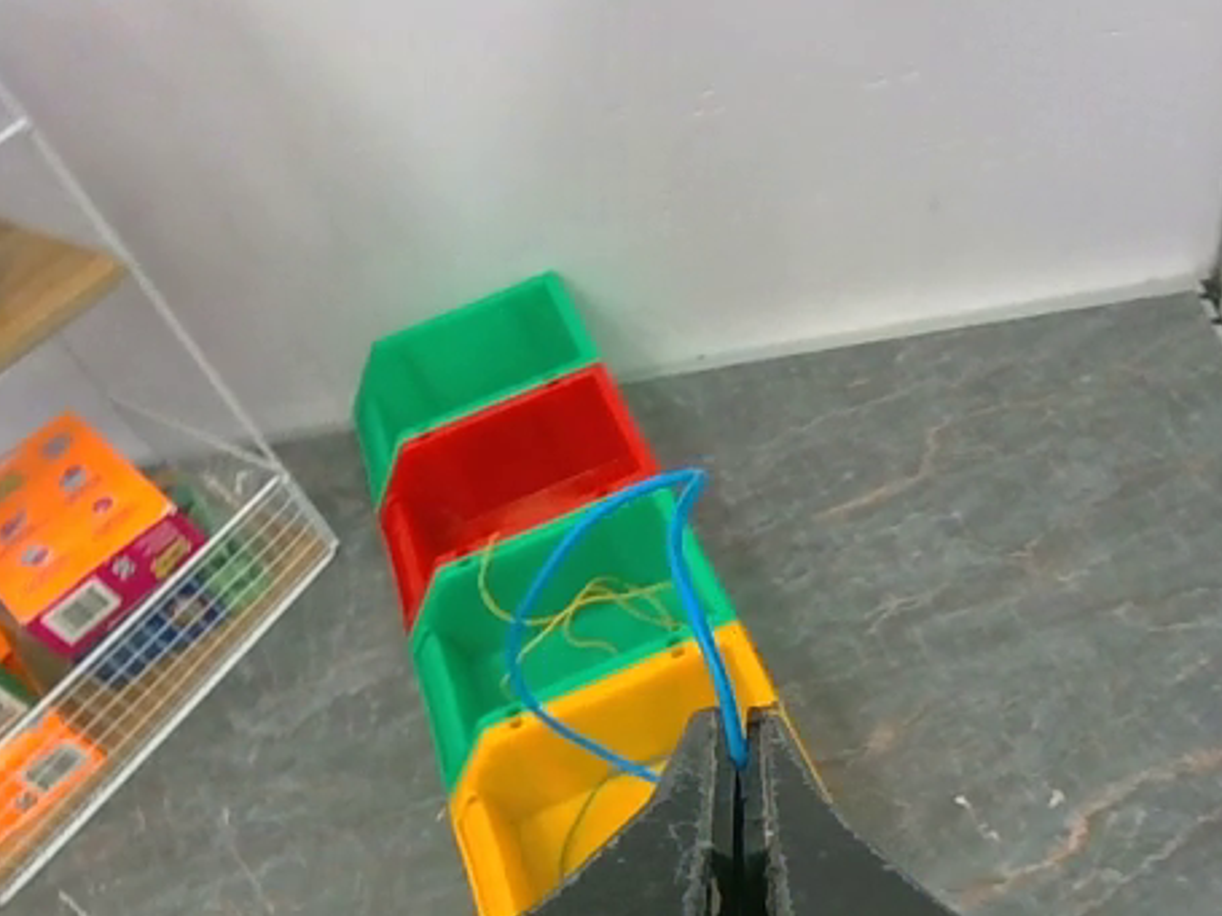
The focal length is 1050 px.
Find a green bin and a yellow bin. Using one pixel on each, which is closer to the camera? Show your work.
Green bin: pixel (517, 339), depth ≈ 77.6 cm
Yellow bin: pixel (533, 804), depth ≈ 56.6 cm
Comparison: 56.6 < 77.6
Answer: yellow bin
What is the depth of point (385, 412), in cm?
76.3
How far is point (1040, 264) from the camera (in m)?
0.772
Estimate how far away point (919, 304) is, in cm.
79.4
